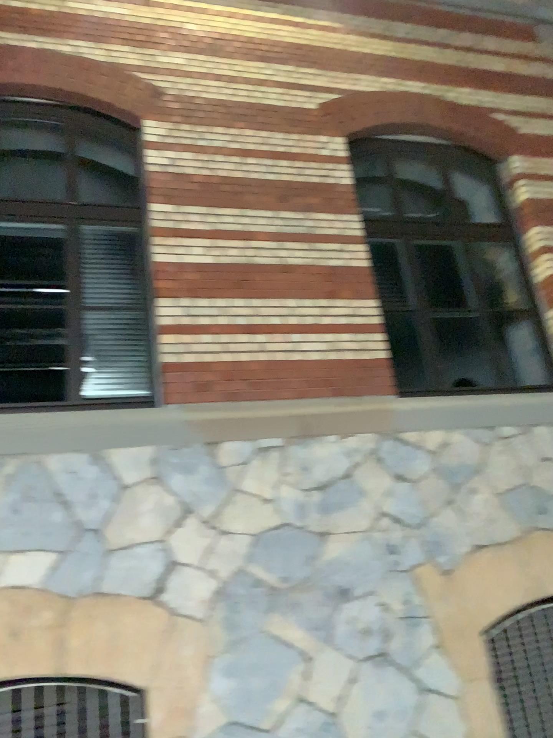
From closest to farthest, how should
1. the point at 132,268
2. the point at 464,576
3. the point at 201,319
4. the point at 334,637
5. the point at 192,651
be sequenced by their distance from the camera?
the point at 192,651
the point at 334,637
the point at 464,576
the point at 201,319
the point at 132,268

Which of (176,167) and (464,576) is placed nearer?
(464,576)

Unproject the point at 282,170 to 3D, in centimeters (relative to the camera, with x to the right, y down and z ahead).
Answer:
(6, -155, 500)

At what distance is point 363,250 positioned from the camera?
16.0ft

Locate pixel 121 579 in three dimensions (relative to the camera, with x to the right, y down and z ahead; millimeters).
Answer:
(-866, 1224, 3455)

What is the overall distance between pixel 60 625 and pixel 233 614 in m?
0.94

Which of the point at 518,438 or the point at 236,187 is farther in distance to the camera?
the point at 236,187

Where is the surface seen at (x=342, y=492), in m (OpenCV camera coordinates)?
(0.44, 0.85, 3.98)

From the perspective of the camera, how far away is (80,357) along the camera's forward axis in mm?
4328

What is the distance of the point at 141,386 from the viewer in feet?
14.5

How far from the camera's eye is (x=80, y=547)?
347cm

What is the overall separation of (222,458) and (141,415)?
1.91ft

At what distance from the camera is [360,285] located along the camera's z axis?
187 inches

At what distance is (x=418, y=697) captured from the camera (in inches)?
142

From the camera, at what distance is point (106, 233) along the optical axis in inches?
186

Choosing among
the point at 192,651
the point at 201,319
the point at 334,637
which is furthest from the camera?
the point at 201,319

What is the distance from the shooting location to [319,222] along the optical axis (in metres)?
4.90

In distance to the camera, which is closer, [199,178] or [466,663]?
[466,663]

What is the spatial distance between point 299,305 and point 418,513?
168cm

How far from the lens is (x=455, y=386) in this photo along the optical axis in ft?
16.2

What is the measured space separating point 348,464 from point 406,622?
3.33 feet

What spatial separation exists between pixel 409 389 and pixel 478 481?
89 centimetres

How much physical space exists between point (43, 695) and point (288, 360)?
247 cm
